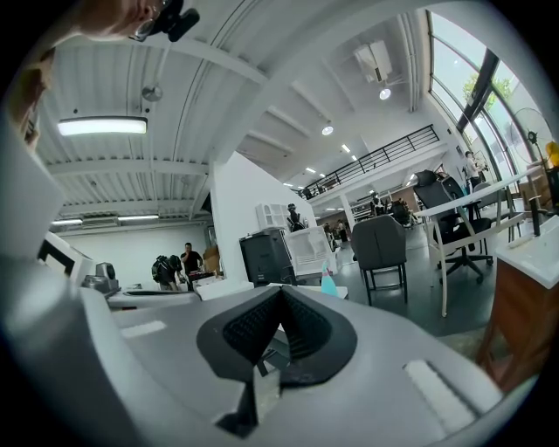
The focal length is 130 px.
- What depth does the camera see the surface at (251, 149) at?
A) 19.2 feet
B) 32.3 feet
- A
- Is the surface at (169, 159) at less than 3 feet from the camera?
A) Yes
B) No
- B
- How far is the surface at (344, 280) located from the surface at (237, 125)?
A) 16.2 feet
B) 8.5 feet
C) 4.4 feet
- B
- The surface at (389, 258) or the surface at (344, 280): which one is nearer the camera?
A) the surface at (389, 258)
B) the surface at (344, 280)
- A
